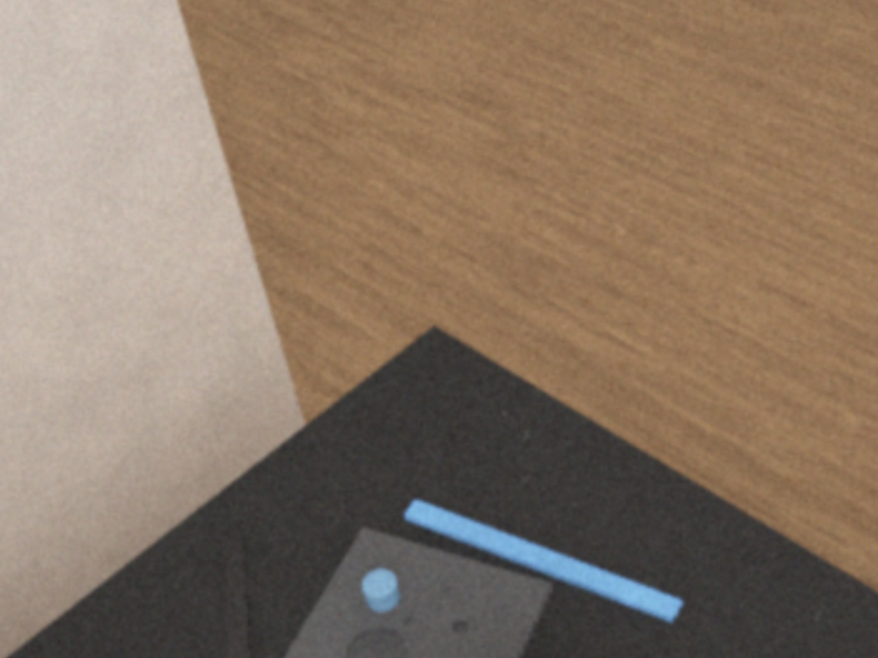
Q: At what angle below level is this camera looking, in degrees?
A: 43
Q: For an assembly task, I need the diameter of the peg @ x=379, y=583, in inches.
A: 1
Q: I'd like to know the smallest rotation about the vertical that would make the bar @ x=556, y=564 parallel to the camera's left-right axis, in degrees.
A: 30
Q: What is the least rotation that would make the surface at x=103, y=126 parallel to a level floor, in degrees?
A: 90
